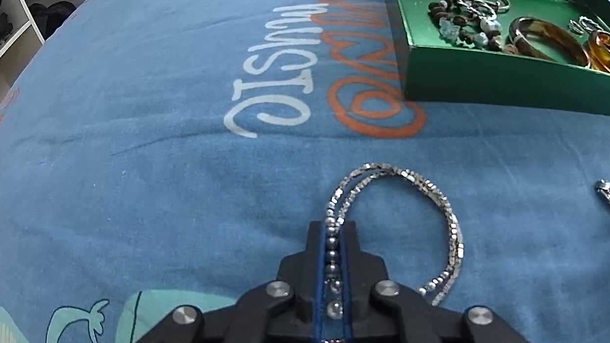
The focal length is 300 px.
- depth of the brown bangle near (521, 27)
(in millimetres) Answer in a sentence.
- The depth is 197 mm.
